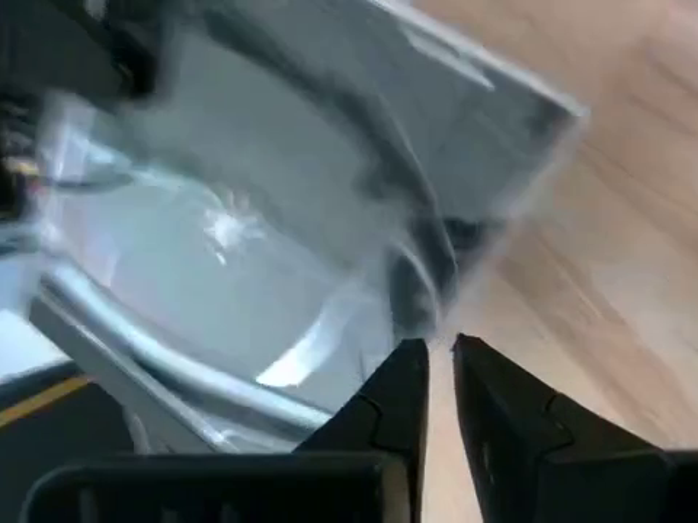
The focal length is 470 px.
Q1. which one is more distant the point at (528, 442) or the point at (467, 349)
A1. point at (467, 349)

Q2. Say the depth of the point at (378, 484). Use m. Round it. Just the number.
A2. 0.03

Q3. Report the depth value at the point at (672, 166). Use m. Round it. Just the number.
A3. 0.09

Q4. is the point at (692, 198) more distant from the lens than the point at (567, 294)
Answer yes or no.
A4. no

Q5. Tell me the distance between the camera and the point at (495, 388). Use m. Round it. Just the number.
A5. 0.08

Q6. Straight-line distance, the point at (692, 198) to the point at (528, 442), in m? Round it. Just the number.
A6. 0.06

